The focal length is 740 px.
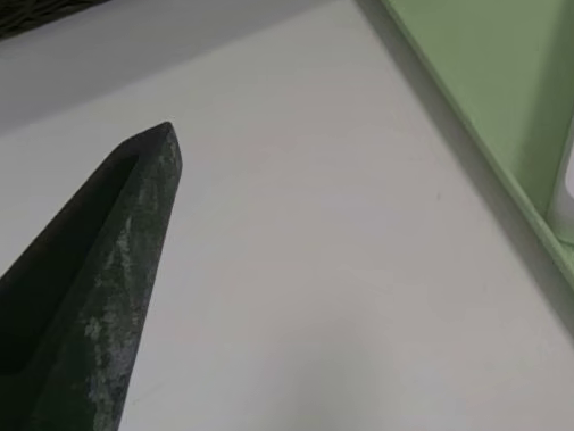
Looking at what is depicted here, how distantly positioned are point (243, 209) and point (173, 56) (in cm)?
8.2

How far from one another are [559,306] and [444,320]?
0.040 metres

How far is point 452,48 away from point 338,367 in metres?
0.139

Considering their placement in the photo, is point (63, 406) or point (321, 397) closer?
point (63, 406)

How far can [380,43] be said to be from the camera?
307 millimetres

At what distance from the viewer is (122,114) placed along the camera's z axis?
0.309 metres

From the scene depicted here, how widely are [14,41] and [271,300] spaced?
17.0cm

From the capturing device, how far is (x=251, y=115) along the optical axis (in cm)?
29.9

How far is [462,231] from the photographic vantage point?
0.865 ft

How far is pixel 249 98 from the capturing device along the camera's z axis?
0.996 feet

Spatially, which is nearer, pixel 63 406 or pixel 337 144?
pixel 63 406

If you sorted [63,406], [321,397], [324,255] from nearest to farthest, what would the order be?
[63,406]
[321,397]
[324,255]

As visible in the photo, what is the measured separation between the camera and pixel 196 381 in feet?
0.836

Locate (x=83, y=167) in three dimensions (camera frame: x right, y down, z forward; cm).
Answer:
(-7.8, -1.9, 29.9)

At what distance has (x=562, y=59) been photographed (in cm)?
28.6

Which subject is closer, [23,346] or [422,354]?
[23,346]

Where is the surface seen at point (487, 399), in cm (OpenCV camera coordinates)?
(6.6, 6.0, 23.7)

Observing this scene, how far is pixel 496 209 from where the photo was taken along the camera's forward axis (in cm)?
26.6

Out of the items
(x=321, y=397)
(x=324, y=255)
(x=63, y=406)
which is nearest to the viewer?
(x=63, y=406)

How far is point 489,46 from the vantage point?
0.965 ft

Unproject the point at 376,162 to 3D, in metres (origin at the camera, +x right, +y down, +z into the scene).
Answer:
(0.035, -0.021, 0.281)

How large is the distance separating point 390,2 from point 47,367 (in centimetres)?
25.2

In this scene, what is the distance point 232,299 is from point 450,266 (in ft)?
0.256
